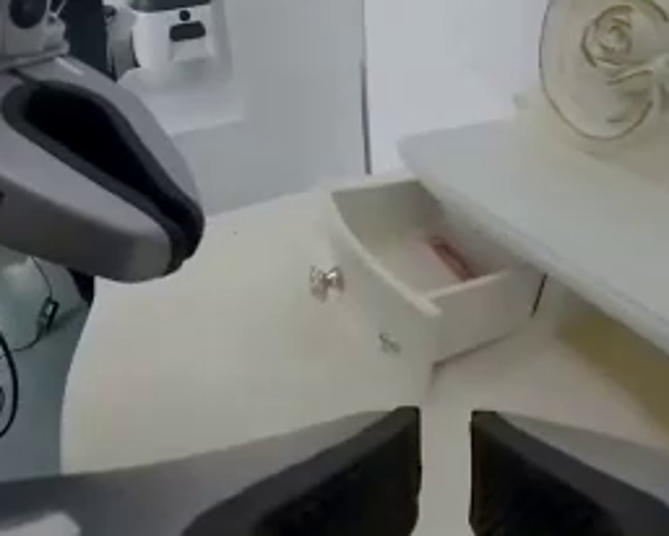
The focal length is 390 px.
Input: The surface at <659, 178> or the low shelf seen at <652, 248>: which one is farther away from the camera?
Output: surface at <659, 178>
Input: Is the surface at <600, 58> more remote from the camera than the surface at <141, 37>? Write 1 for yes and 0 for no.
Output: 0
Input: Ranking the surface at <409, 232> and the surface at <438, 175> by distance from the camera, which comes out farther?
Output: surface at <409, 232>
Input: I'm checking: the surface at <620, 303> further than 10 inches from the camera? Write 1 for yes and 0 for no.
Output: 0
